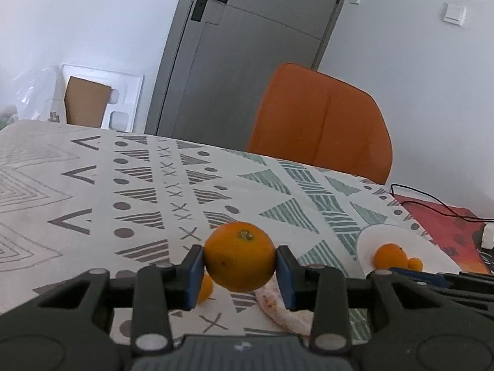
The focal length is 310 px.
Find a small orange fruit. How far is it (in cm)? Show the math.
Pixel: (239, 253)
Endpoints: (239, 222), (239, 292)
Span in pixels = 292 - 222 = 70 px
Actual span: about 3.3 cm
Depth = focal length * actual span / span in pixels = 310 * 3.3 / 70 = 14.6 cm
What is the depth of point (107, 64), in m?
1.420
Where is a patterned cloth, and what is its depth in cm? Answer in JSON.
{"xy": [49, 203], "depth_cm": 26.3}
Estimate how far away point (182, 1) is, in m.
1.353
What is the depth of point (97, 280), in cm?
8.7
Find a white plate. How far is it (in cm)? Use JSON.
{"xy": [373, 236], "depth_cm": 35.5}
